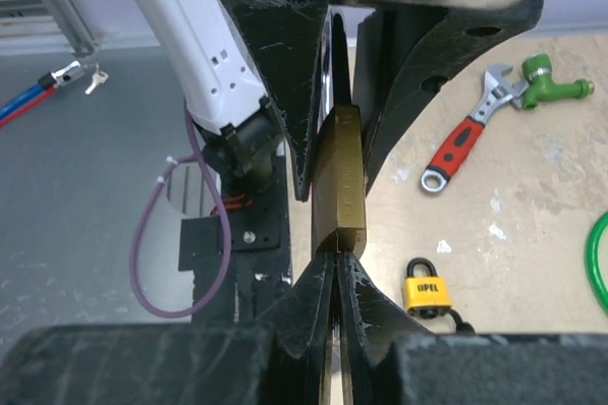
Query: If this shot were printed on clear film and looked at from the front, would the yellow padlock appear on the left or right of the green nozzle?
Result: left
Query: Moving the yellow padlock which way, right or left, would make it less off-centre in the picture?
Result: left
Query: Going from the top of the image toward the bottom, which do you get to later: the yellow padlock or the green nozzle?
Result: the yellow padlock
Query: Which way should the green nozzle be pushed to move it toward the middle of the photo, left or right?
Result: left
